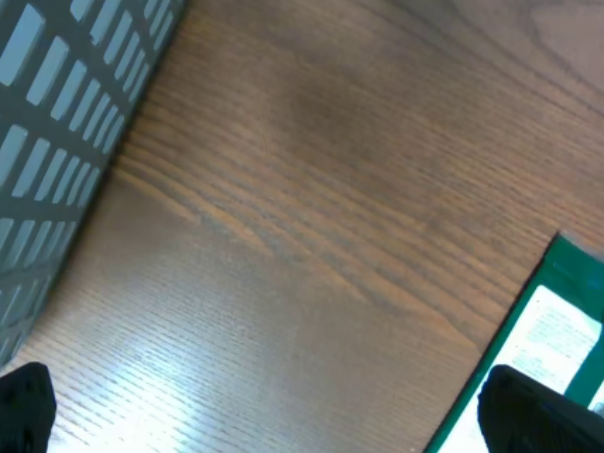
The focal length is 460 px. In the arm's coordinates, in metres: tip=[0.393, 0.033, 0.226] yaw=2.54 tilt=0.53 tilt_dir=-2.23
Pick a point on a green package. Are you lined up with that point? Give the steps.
Green package: pixel (600, 337)
Where the gripper would land: (249, 300)
Offset right in the image ≈ 0.249 m
Offset up in the image ≈ -0.024 m
Image right, in the arm's axes = (cos(yaw), sin(yaw)) = (cos(2.54), sin(2.54)) = (-0.824, 0.566)
Image up, in the arm's axes = (-sin(yaw), cos(yaw)) = (-0.566, -0.824)
Move = offset right * image right + offset up * image up = 0.249 * (-0.824, 0.566) + (-0.024) * (-0.566, -0.824) = (-0.192, 0.161) m
Target = tip + move = (0.393, 0.033) + (-0.192, 0.161) = (0.201, 0.194) m
Length of the move = sqrt((-0.192)^2 + 0.161^2) = 0.251 m
Lined up (within 0.02 m)? 0.251 >= 0.02, so no
